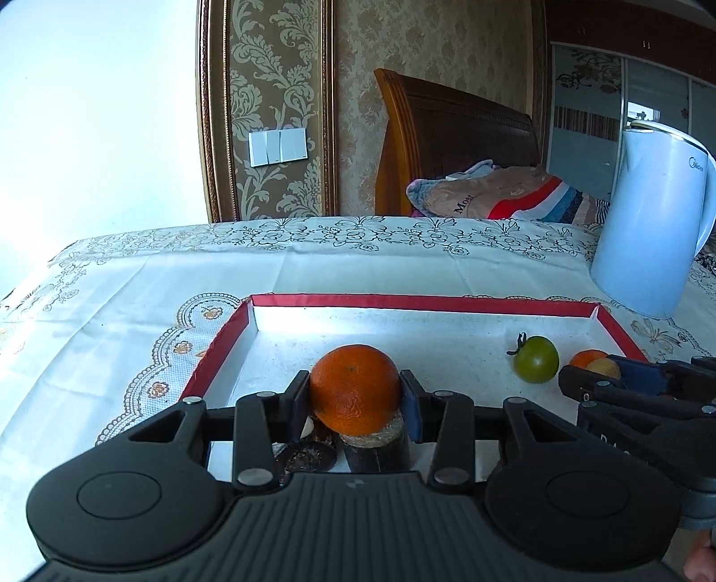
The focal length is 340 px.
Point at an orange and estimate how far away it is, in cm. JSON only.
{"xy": [354, 387], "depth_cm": 13.0}
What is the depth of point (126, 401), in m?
0.196
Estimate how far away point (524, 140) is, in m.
1.930
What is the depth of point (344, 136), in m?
0.994
